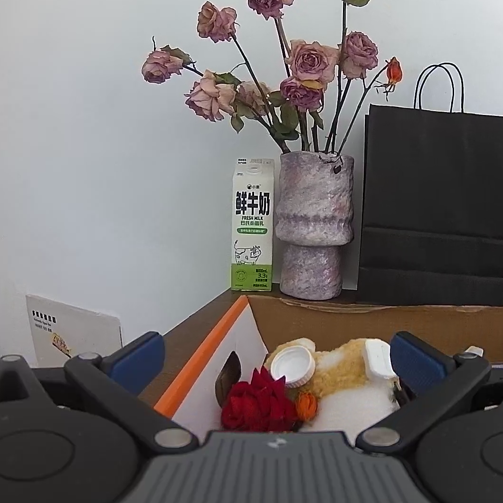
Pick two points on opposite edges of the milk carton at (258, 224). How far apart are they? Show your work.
Real size ~ 7.1 cm
Edges: (232, 224), (273, 225)
Apparent size = sqrt((273 - 232)**2 + (225 - 224)**2) = 41 px
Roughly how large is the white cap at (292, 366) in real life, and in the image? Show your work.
Real size ~ 2.5 cm
Edges: (285, 379), (305, 347)
Apparent size = sqrt((305 - 285)**2 + (379 - 347)**2) = 38 px
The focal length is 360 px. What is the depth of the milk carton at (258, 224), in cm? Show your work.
Distance = focal length * real size / apparent size = 360 * 7.1 / 41 = 62.3 cm
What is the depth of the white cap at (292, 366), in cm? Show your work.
Distance = focal length * real size / apparent size = 360 * 2.5 / 38 = 23.7 cm
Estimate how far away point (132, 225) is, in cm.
78.4
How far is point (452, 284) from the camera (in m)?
0.52
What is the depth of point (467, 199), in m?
0.50
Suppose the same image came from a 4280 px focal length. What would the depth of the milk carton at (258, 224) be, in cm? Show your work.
Distance = focal length * real size / apparent size = 4280 * 7.1 / 41 = 741.2 cm
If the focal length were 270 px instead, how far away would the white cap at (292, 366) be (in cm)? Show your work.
Distance = focal length * real size / apparent size = 270 * 2.5 / 38 = 17.8 cm
